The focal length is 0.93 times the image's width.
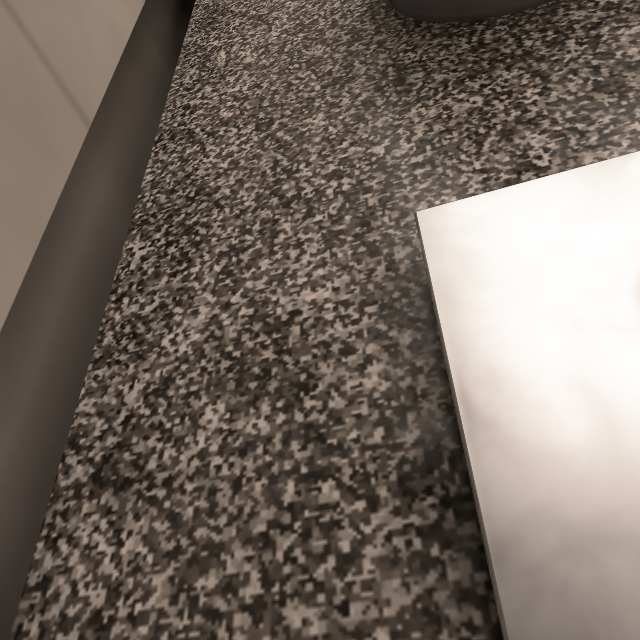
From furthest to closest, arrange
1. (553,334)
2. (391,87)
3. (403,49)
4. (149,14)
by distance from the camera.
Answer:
(149,14) > (403,49) > (391,87) > (553,334)

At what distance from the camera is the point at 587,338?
0.269m

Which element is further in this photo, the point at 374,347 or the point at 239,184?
the point at 239,184

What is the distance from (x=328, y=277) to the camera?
409 millimetres

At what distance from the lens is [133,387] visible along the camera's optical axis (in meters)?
0.401

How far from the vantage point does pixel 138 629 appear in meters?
0.291

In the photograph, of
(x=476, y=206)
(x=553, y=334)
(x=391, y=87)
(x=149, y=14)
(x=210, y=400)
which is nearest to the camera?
(x=553, y=334)

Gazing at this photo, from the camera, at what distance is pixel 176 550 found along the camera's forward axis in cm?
31.2

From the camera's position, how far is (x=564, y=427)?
24.6 cm

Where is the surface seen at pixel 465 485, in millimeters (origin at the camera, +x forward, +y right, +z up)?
(285, 69, -79)

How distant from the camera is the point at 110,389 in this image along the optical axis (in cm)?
40.7

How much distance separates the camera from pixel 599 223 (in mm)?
310

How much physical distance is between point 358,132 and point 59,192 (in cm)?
24.7

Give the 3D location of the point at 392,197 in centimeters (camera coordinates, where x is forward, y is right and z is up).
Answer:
(44.2, 5.4, 9.1)

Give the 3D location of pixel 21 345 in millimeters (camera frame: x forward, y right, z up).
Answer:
(557, -278, -24)

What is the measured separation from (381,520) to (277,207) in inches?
10.89

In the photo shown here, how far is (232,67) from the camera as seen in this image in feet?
2.254

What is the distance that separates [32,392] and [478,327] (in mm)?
439

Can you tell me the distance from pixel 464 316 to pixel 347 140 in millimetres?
265

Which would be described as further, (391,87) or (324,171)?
(391,87)

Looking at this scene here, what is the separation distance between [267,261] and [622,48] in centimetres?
32.6

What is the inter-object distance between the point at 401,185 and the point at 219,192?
0.549 ft

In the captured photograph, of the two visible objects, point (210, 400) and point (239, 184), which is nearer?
point (210, 400)
